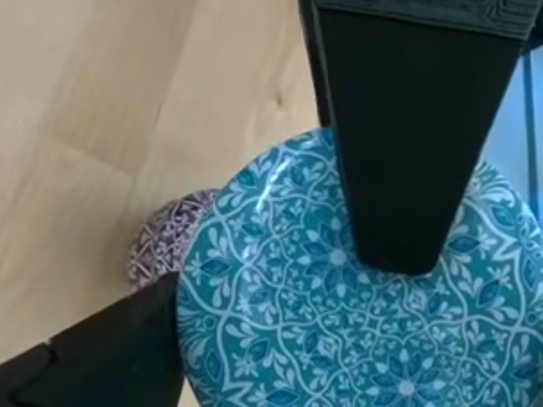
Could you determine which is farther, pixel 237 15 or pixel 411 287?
pixel 237 15

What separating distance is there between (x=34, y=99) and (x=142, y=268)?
0.284 feet

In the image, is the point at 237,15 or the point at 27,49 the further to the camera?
the point at 237,15

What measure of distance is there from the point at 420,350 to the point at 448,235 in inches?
0.71

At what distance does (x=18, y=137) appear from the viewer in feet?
0.79

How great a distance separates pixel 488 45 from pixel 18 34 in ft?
0.77

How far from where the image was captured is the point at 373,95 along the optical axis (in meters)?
0.07

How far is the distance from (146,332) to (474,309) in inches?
1.92

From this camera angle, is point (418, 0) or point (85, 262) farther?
point (85, 262)

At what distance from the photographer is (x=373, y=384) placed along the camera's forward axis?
8.8cm

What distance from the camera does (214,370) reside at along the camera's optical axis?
0.293ft

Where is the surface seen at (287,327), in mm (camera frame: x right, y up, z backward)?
(3, -19, -89)

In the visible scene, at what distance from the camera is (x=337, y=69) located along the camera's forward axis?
7.3cm

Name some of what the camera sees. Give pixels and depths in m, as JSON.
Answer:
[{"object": "blue tin", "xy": [371, 337], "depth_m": 0.088}]

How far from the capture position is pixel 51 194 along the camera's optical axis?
0.24m

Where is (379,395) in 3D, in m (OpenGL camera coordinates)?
(0.017, -0.029, -0.088)

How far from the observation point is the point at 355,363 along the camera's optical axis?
0.289 ft

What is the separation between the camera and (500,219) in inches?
3.44
